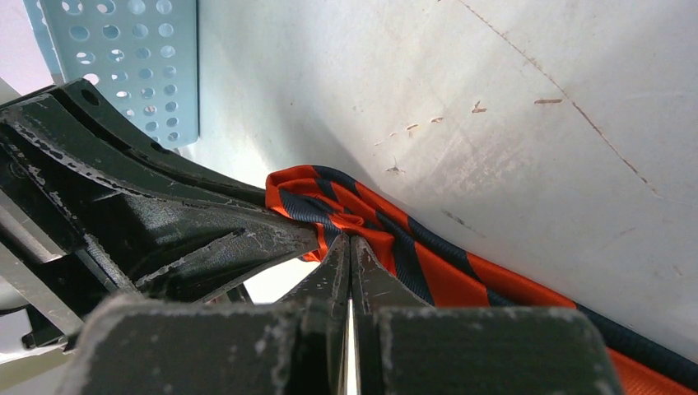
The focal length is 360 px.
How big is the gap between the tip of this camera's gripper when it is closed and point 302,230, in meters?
0.026

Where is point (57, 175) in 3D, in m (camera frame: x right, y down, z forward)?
(-0.105, -0.008, 0.124)

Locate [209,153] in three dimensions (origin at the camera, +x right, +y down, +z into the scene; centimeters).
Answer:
(-12.3, -3.8, 30.5)

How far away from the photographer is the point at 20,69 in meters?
0.435

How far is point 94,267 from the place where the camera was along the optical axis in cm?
13.9

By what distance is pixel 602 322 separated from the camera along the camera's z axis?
0.299 ft

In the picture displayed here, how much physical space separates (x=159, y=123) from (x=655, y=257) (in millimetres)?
301

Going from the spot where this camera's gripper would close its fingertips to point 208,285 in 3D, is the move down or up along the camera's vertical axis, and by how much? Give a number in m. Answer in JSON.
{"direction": "down", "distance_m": 0.023}

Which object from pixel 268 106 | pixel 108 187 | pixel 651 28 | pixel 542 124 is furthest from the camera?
pixel 268 106

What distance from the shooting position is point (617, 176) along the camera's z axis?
0.082 m

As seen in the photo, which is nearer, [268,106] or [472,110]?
[472,110]

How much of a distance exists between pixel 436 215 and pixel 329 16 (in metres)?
0.089

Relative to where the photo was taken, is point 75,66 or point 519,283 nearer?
point 519,283

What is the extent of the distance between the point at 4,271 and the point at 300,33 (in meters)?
0.144

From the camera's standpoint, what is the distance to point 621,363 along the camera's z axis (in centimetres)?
8.5

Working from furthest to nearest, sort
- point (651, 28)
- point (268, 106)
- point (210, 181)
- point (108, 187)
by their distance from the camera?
point (268, 106)
point (210, 181)
point (108, 187)
point (651, 28)

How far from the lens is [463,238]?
0.398ft

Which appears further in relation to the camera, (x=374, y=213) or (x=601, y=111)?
(x=374, y=213)

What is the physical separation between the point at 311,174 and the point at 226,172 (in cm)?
14.0

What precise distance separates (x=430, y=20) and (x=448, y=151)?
41mm

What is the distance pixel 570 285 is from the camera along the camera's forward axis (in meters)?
0.097

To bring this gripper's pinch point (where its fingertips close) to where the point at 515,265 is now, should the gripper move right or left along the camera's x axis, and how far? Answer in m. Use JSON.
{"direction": "right", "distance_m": 0.051}

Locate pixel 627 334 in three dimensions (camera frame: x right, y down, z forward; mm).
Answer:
(69, 34, 88)

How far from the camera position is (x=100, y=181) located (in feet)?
0.415

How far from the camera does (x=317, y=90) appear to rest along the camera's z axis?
0.161 m

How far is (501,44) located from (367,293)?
0.241 ft

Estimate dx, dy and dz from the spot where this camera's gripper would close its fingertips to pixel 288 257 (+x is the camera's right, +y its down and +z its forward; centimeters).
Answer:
(-2.9, 1.1, 1.9)
